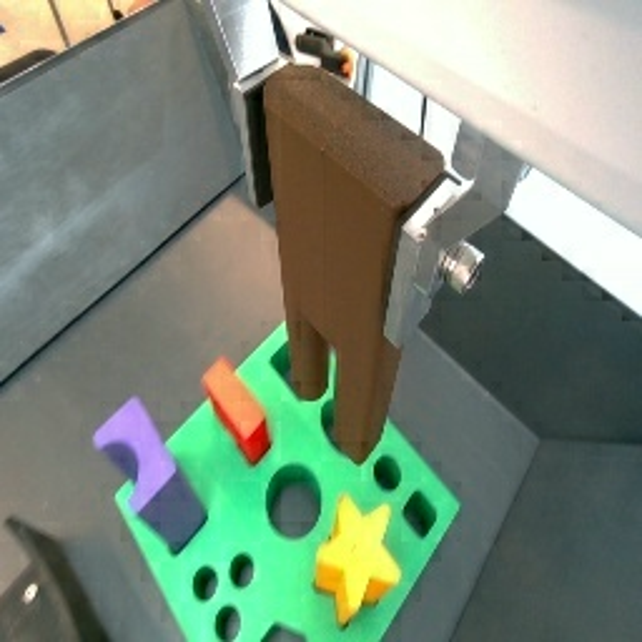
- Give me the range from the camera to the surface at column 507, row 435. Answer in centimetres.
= 44.5
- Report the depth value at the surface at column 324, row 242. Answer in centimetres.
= 13.9
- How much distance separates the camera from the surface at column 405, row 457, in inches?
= 15.0
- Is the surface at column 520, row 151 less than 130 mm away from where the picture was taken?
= yes
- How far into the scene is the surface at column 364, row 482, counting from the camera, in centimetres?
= 37.1
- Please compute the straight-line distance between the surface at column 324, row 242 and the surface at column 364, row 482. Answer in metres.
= 0.273
